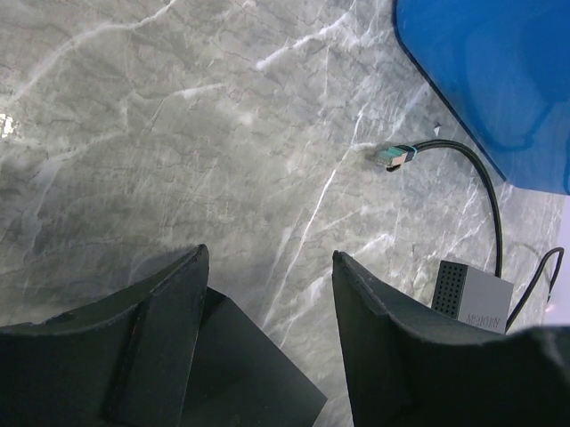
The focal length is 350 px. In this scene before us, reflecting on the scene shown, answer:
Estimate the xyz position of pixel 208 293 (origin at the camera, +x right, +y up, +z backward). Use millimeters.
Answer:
(-33, -34, -151)

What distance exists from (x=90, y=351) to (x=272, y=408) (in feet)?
0.42

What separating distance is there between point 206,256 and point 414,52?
21.4 centimetres

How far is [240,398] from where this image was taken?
15.0cm

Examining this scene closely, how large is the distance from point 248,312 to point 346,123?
0.425 feet

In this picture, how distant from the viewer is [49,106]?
116 millimetres

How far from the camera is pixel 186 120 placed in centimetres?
14.9

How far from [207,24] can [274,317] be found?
0.490ft

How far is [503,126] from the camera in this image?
0.31 metres

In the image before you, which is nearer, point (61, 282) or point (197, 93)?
point (61, 282)

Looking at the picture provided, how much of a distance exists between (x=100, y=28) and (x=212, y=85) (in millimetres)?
47

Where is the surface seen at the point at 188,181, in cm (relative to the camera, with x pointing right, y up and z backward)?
(-4.2, 1.5, -15.2)

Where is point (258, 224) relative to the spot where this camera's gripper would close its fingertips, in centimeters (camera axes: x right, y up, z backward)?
(-0.7, 1.3, -3.1)

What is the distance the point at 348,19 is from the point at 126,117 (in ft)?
0.50

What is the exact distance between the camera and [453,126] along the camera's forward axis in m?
0.32

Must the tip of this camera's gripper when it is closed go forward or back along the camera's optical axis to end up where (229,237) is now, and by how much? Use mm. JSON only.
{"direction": "forward", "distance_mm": 20}

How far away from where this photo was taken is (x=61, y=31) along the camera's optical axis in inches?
4.56

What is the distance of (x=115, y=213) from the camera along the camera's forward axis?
13.3cm

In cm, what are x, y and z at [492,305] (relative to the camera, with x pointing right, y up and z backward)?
(22.6, -9.7, -37.2)

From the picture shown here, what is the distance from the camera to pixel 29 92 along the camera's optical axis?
4.41 inches

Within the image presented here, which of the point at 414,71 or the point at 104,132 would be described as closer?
the point at 104,132

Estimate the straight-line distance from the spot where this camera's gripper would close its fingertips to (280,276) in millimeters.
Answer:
48

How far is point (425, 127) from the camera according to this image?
28.8 cm

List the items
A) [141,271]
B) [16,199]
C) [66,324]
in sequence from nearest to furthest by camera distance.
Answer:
1. [66,324]
2. [16,199]
3. [141,271]

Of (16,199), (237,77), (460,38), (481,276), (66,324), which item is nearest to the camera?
(66,324)

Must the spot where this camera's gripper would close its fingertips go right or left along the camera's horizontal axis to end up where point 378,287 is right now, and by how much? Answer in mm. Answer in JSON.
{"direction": "right", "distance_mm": 33}
